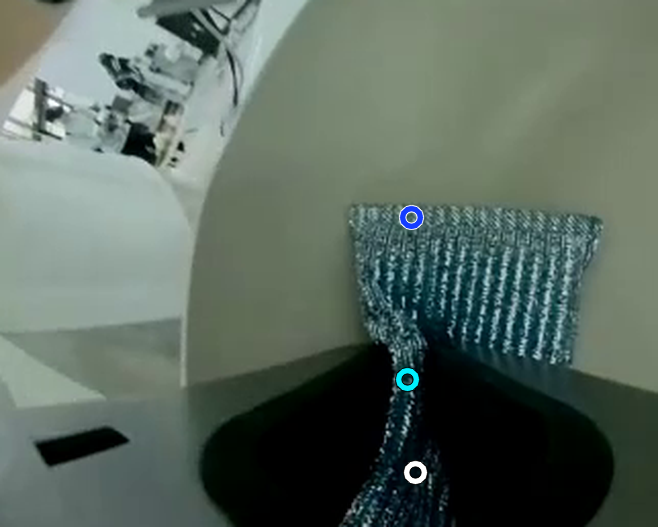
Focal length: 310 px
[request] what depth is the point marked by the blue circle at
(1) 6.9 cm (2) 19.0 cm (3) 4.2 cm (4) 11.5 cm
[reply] 4
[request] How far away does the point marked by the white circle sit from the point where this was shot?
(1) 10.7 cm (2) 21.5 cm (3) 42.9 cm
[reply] 1
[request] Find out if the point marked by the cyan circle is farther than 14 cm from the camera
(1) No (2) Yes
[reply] 1
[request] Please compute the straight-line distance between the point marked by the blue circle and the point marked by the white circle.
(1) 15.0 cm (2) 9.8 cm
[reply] 2
